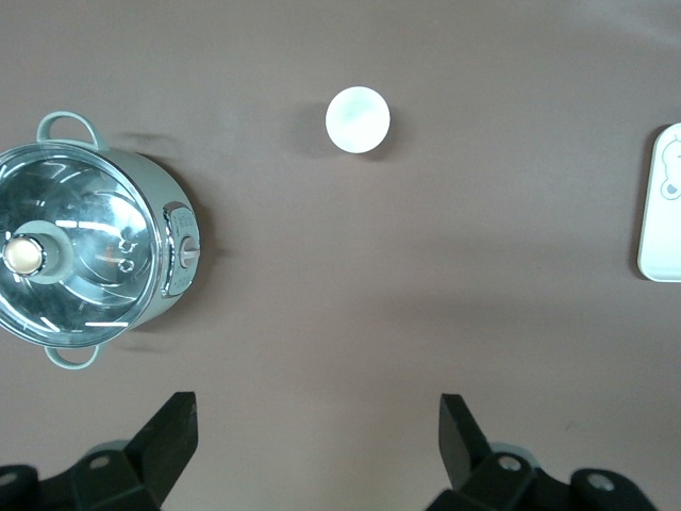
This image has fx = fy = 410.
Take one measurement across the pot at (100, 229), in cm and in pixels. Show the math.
True span ~ 24.2 cm
Edges: (4, 152), (145, 320)
Span in the image = sqrt((145 - 4)**2 + (320 - 152)**2) = 219 px
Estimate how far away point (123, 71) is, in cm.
57.2
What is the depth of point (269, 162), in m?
0.588
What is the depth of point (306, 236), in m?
0.602
